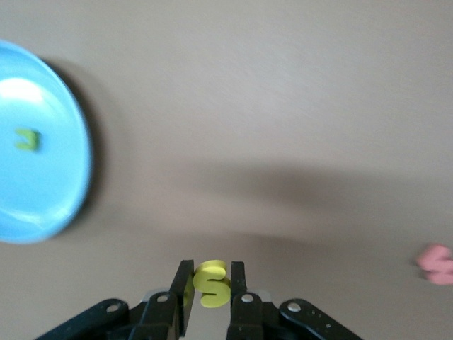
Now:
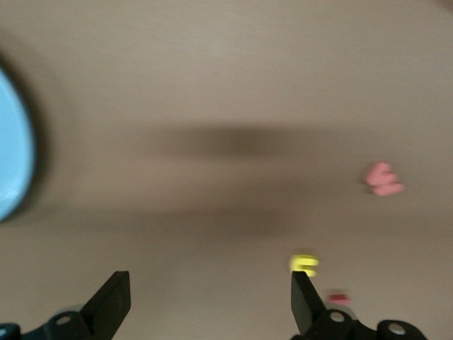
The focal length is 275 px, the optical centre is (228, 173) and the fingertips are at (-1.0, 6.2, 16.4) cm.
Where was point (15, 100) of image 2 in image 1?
[81, 118]
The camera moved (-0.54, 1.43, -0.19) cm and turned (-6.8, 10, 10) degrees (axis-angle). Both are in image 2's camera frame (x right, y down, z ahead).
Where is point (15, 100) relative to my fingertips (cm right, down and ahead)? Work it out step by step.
In image 1: (81, 118)
Lens distortion: too large to triangulate
Depth by eye: about 22.0 cm
Right of the camera: about -17.2 cm
Down from the camera: about -5.9 cm
From the fingertips = (right, down, depth) - fingertips = (-17.2, -5.9, 22.0) - (-1.0, 6.2, 16.4) = (-16.2, -12.1, 5.6) cm
Between the fingers? no
